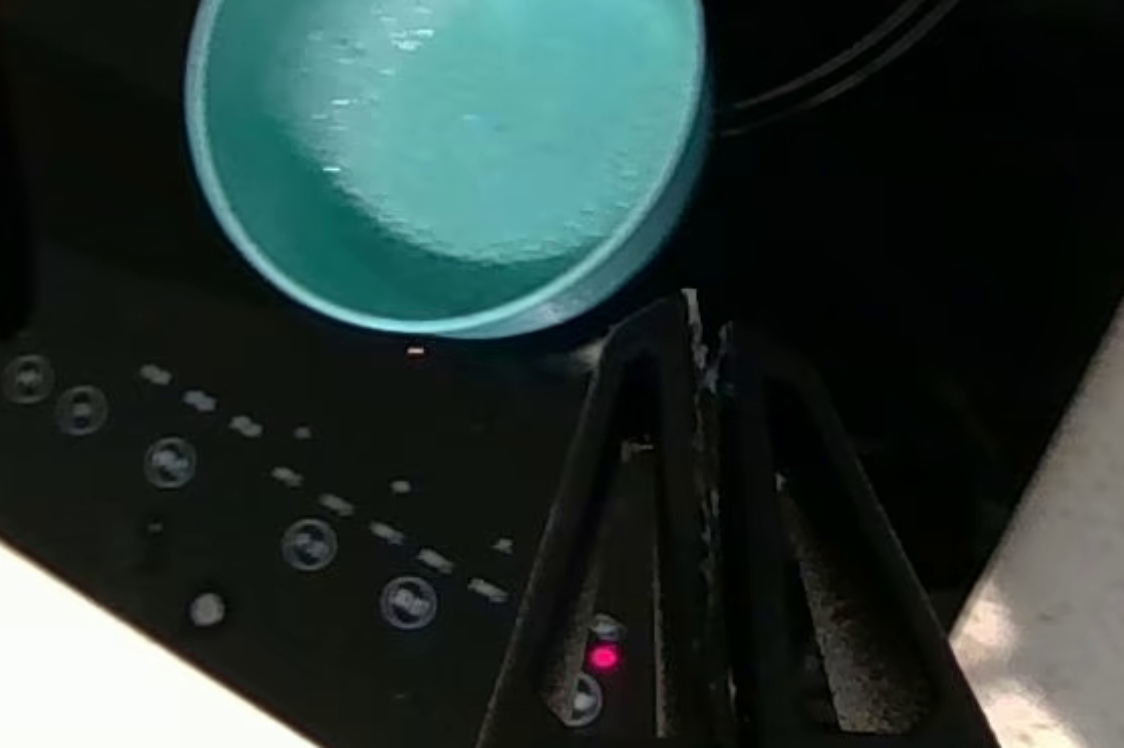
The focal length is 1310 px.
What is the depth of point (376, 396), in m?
0.33
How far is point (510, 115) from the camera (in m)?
0.32
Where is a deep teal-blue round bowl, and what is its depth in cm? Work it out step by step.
Position in the image: (444, 101)
Edges: (186, 94), (705, 54)
Span in pixels = √((705 − 186)² + (94 − 54)²) = 521 px
Physical span ≈ 11.7 cm
Distance from the camera = focal length × physical span / span in pixels = 1310 × 11.7 / 521 = 29.4 cm
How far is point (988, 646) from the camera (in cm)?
29.2
